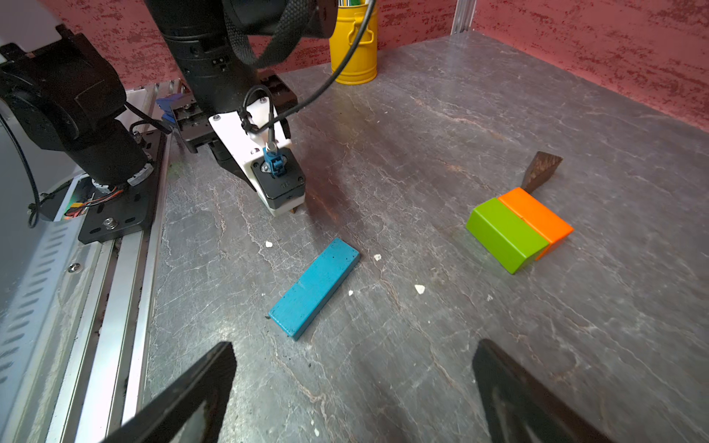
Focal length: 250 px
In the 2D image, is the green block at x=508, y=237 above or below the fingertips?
above

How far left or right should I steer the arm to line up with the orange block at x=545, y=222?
right: 0.177 m

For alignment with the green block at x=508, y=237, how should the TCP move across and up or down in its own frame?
right: 0.138 m, then down: 0.026 m

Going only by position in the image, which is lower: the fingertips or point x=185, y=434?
point x=185, y=434

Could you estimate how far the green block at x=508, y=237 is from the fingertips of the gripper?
0.191 m

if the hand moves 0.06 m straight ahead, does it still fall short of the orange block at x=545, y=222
yes

